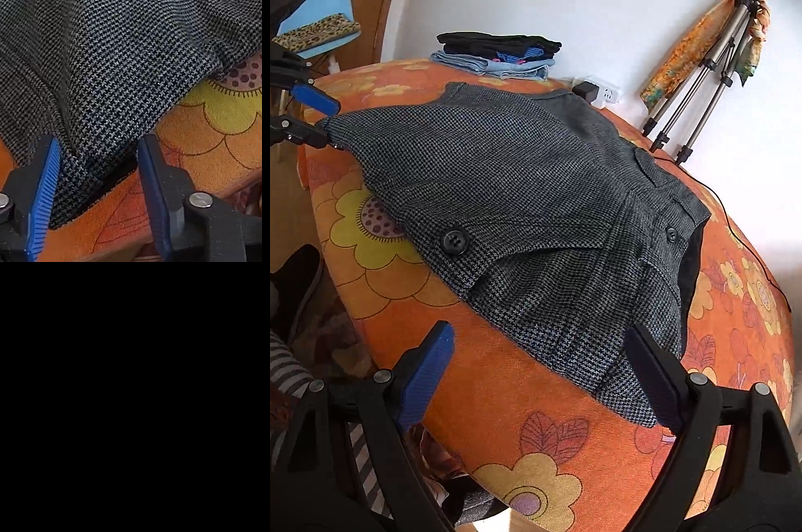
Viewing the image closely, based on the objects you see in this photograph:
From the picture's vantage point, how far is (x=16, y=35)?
0.194 m

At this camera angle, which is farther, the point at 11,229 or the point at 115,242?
the point at 115,242

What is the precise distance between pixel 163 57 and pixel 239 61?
51 millimetres

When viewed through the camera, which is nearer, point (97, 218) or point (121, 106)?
point (121, 106)

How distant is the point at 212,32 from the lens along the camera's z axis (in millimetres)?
169

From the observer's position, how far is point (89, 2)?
0.149 meters

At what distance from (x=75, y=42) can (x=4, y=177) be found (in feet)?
0.303

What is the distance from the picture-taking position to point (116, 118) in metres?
0.126

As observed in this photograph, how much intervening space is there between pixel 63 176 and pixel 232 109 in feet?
0.326

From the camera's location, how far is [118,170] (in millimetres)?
125

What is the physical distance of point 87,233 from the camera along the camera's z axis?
15.2 centimetres

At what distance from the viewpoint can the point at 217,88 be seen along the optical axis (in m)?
0.170

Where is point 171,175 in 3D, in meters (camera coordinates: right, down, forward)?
(0.013, 0.014, 0.093)

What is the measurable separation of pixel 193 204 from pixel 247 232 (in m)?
0.017

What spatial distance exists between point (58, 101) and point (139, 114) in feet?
0.172

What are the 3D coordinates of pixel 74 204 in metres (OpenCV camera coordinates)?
(-0.023, 0.031, 0.124)

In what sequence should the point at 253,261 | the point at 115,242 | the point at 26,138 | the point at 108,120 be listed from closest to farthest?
1. the point at 253,261
2. the point at 108,120
3. the point at 115,242
4. the point at 26,138

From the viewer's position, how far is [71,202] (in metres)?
0.123

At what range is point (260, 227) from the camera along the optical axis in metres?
0.074

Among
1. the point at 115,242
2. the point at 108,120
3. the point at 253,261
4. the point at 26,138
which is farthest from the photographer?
the point at 26,138

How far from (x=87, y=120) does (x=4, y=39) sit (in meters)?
0.119

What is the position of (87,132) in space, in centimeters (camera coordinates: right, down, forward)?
(-1.8, 0.1, 12.2)

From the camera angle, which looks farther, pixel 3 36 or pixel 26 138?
pixel 3 36
